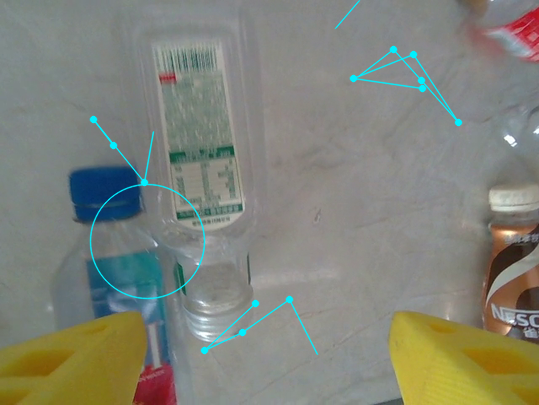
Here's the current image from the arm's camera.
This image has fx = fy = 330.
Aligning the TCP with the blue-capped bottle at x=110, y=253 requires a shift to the left.
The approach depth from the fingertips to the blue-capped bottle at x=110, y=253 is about 9 cm.
